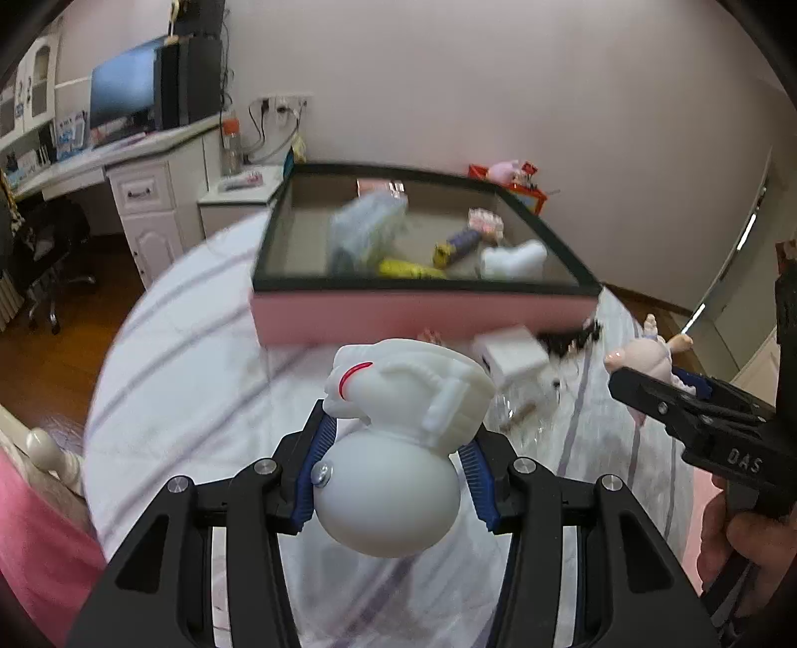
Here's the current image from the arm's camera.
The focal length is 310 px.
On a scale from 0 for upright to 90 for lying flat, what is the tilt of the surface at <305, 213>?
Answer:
86 degrees
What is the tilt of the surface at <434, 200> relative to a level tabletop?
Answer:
80 degrees
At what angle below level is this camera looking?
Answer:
44 degrees
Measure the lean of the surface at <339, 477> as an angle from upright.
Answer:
58 degrees
